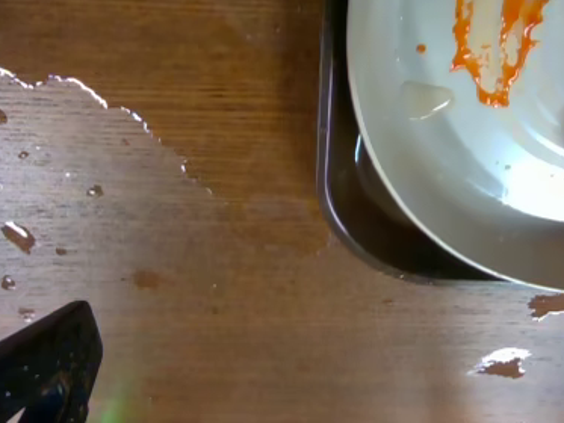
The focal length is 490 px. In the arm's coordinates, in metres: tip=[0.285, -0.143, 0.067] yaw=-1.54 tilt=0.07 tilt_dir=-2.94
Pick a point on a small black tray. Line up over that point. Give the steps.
Small black tray: pixel (371, 225)
Where the gripper would land: (340, 143)
Offset right in the picture ≈ 0.011 m
Offset up in the picture ≈ -0.030 m
Picture right, in the arm's axes = (cos(yaw), sin(yaw)) = (cos(-1.54), sin(-1.54)) = (0.031, -1.000)
Picture up, in the arm's axes = (-sin(yaw), cos(yaw)) = (1.000, 0.031)
Move = offset right × picture right + offset up × picture up = 0.011 × (0.031, -1.000) + (-0.030) × (1.000, 0.031) = (-0.030, -0.012) m
Goal = tip + move = (0.285, -0.143) + (-0.030, -0.012) = (0.255, -0.155) m
Distance to move = √((-0.030)² + (-0.012)²) = 0.032 m
Lined up before moving (within 0.02 m)? 0.032 ≥ 0.02, so no
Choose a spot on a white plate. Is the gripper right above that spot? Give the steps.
White plate: pixel (483, 165)
Where the gripper would land: (340, 143)
Offset right in the picture ≈ 0.048 m
Offset up in the picture ≈ -0.008 m
Picture right, in the arm's axes = (cos(yaw), sin(yaw)) = (cos(-1.54), sin(-1.54)) = (0.031, -1.000)
Picture up, in the arm's axes = (-sin(yaw), cos(yaw)) = (1.000, 0.031)
Move = offset right × picture right + offset up × picture up = 0.048 × (0.031, -1.000) + (-0.008) × (1.000, 0.031) = (-0.007, -0.048) m
Goal = tip + move = (0.285, -0.143) + (-0.007, -0.048) = (0.278, -0.191) m
Distance to move = √((-0.007)² + (-0.048)²) = 0.049 m
Lined up (within 0.02 m)? 0.049 ≥ 0.02, so no
